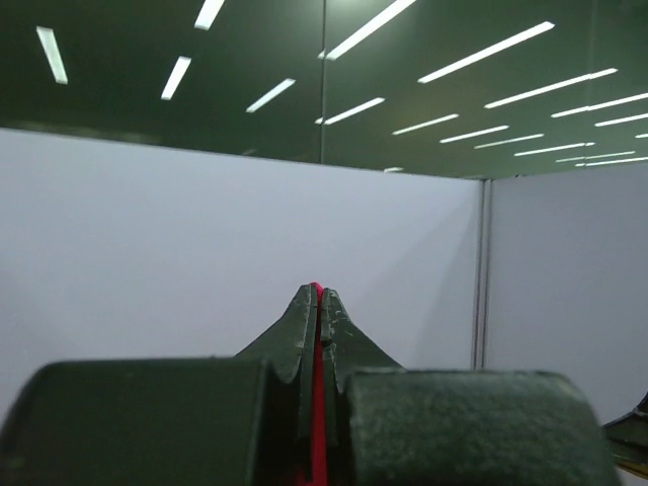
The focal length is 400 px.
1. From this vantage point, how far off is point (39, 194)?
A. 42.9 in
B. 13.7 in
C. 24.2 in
C.
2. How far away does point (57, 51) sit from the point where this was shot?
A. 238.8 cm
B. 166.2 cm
B.
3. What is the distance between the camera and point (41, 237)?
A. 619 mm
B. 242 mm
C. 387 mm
A.
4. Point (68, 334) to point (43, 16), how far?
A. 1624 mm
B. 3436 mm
A.
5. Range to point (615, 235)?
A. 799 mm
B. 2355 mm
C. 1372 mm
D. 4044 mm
A.
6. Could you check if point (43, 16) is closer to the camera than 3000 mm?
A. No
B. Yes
B.
